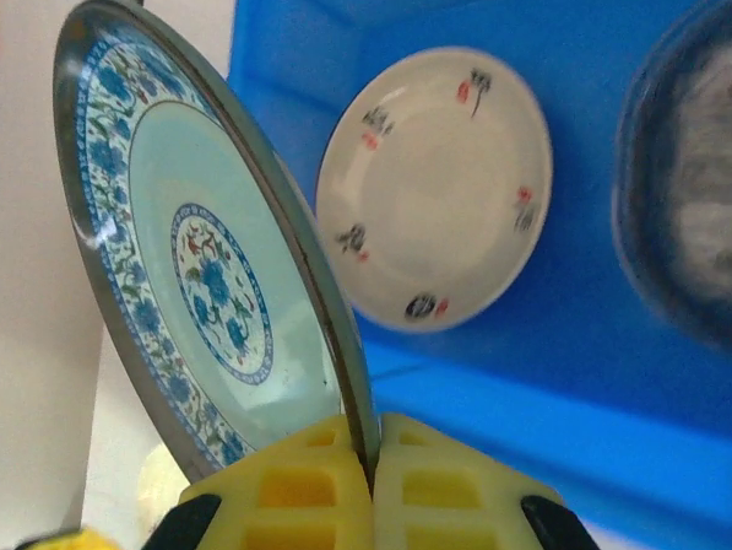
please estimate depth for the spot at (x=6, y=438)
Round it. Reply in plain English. The estimated depth of the spot at (x=6, y=438) from the camera is 58 centimetres.
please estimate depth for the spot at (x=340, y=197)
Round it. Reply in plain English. The estimated depth of the spot at (x=340, y=197) from the camera is 31 centimetres.
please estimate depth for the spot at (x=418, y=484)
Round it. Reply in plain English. The estimated depth of the spot at (x=418, y=484) from the camera is 7 centimetres.
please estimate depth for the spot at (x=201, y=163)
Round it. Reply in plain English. The estimated depth of the spot at (x=201, y=163) from the camera is 12 centimetres.
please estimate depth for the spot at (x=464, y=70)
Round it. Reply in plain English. The estimated depth of the spot at (x=464, y=70) from the camera is 25 centimetres.
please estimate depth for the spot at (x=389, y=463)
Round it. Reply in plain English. The estimated depth of the spot at (x=389, y=463) from the camera is 7 centimetres.
